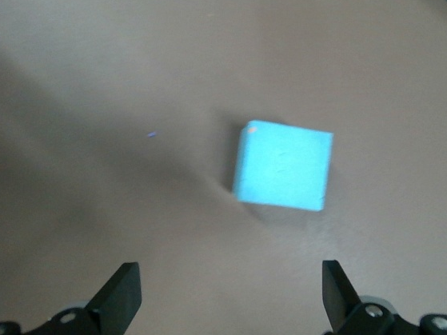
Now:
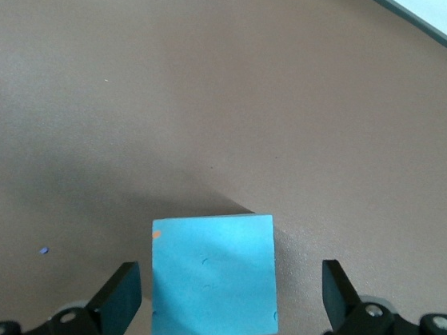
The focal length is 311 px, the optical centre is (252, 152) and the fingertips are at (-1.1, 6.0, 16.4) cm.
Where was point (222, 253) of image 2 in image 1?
[293, 152]
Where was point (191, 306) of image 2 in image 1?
[268, 181]
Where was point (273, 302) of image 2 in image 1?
[321, 190]
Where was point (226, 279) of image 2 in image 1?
[293, 169]
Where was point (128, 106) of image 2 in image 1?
[223, 40]
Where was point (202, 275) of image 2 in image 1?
[278, 163]
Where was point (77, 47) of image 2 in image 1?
out of view
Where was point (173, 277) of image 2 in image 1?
[259, 160]
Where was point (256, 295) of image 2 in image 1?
[310, 183]
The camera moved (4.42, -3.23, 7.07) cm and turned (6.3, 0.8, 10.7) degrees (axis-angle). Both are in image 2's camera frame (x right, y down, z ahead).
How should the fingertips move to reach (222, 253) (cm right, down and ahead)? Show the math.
In image 1: (293, 152)
Lens distortion: small
Without the rotation = (293, 152) rotated by (-6.3, -0.8, -10.7) degrees = (291, 179)
Shift in y = 179 - 253 = -74 px
Pixels from centre = 179 - 152 = 27 px
Depth = (focal length * move down - pixels from centre * move ahead) / shift = (311 * (-3.23) - 27 * 7.07) / (-74) = (-1004.53 - 190.89) / (-74) = -1195.42 / (-74) = 16.2 cm
Right of the camera = (x - centre x) * depth / focal length = (222 - 252) * 16.2 / 311 = -1.6 cm
Down from the camera = (y - centre y) * depth / focal length = (253 - 152) * 16.2 / 311 = 5.3 cm
Offset = (right, down, depth) - fingertips = (-1.6, 5.3, 16.2) - (-1.1, 6.0, 16.4) = (-0.5, -0.7, -0.2) cm
Between the fingers? yes
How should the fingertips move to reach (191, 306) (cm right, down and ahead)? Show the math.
In image 1: (268, 181)
Lens distortion: small
Without the rotation = (268, 181) rotated by (-6.3, -0.8, -10.7) degrees = (272, 213)
Shift in y = 213 - 306 = -93 px
Pixels from centre = 213 - 152 = 61 px
Depth = (focal length * move down - pixels from centre * move ahead) / shift = (311 * (-3.23) - 61 * 7.07) / (-93) = (-1004.53 - 431.27) / (-93) = -1435.8 / (-93) = 15.4 cm
Right of the camera = (x - centre x) * depth / focal length = (191 - 252) * 15.4 / 311 = -3.0 cm
Down from the camera = (y - centre y) * depth / focal length = (306 - 152) * 15.4 / 311 = 7.6 cm
Offset = (right, down, depth) - fingertips = (-3.0, 7.6, 15.4) - (-1.1, 6.0, 16.4) = (-1.9, 1.6, -1.0) cm
Between the fingers? maybe
